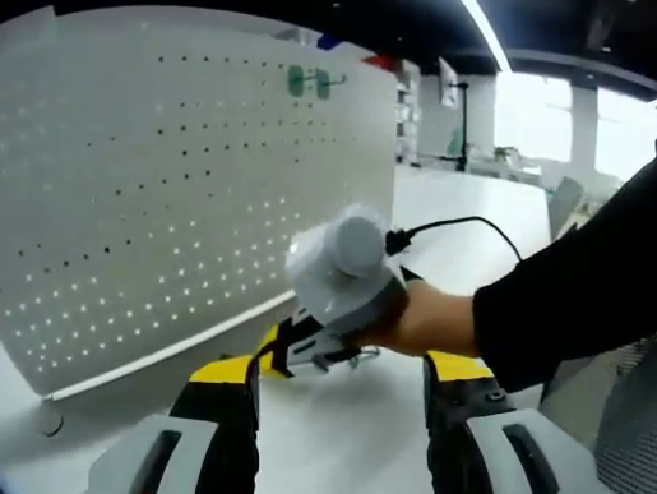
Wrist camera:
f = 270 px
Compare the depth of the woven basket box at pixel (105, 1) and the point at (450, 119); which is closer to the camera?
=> woven basket box not found
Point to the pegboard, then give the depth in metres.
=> (155, 187), 0.2 metres
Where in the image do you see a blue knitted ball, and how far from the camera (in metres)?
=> can't see any blue knitted ball
